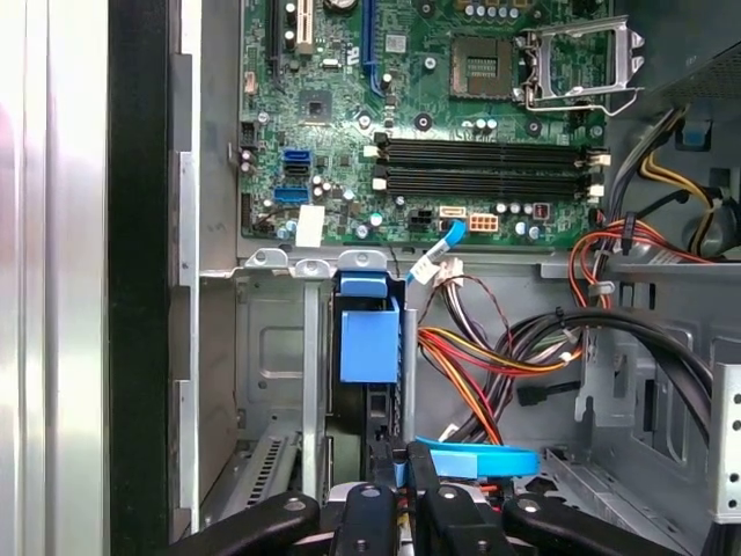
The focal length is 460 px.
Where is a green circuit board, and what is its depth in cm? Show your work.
Location: (317, 101)
Edges: (239, 118), (603, 124)
Size in pixels = √((603 - 239)² + (124 - 118)²) = 364 px
Actual size ≈ 24.4 cm
Distance = focal length × actual size / size in pixels = 460 × 24.4 / 364 = 30.8 cm
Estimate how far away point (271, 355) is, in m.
0.321
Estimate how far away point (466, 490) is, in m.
0.113
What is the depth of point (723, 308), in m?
0.210
